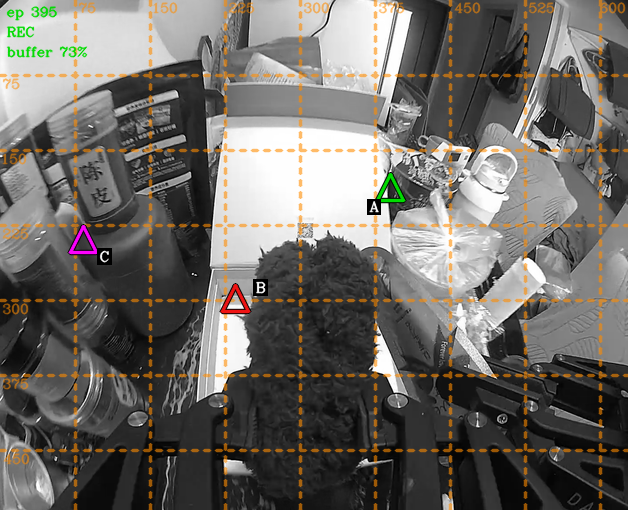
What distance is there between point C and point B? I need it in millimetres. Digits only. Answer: 203
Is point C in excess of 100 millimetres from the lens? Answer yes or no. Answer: yes
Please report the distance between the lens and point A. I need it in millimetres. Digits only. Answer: 472
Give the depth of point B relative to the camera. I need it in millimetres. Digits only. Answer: 336
